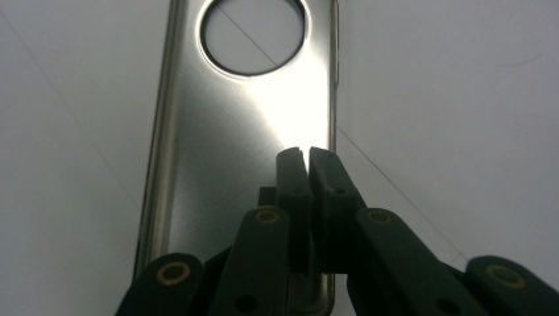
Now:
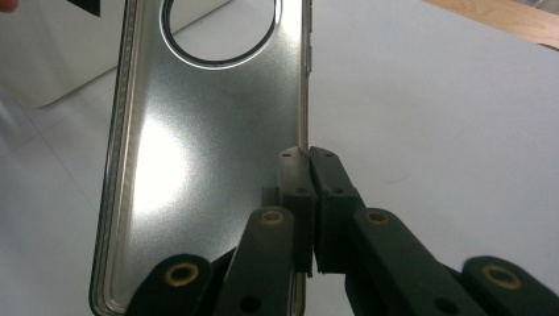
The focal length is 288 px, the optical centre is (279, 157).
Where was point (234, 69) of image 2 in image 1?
moved
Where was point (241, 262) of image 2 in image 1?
on the gripper
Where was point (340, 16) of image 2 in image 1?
out of view
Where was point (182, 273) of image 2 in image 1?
on the gripper
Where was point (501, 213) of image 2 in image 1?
out of view
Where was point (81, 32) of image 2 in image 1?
out of view
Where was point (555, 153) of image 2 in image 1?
out of view
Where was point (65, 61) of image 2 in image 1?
out of view
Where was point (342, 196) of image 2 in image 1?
on the gripper
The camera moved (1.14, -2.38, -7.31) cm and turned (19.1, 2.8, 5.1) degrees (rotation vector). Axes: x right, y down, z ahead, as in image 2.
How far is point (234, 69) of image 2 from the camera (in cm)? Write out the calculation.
Match in image 1: it moved, so can't triangulate
Depth by eye: about 10.5 cm
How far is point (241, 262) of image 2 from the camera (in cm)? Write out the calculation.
Match in image 1: it moves with the camera, so can't triangulate
Depth by eye: about 5.3 cm
